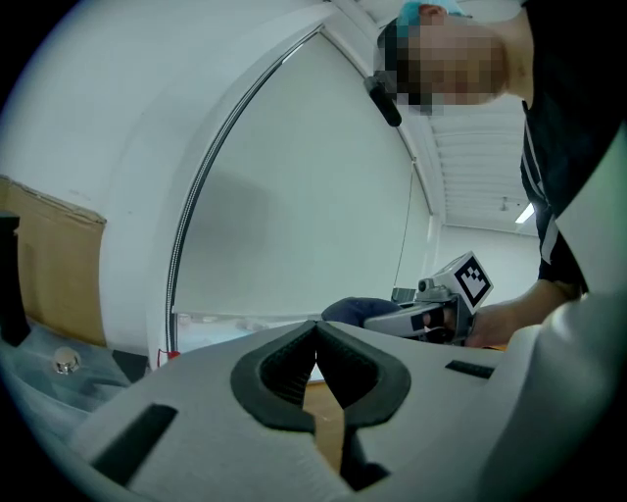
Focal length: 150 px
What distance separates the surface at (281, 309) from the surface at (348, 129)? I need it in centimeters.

104.3 centimeters

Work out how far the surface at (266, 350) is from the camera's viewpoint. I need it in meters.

0.062 meters

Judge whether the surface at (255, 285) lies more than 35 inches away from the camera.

Nope

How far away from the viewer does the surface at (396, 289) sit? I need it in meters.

1.759 meters

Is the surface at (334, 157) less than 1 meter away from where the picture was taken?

Yep

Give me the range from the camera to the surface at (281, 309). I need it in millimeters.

592 millimeters

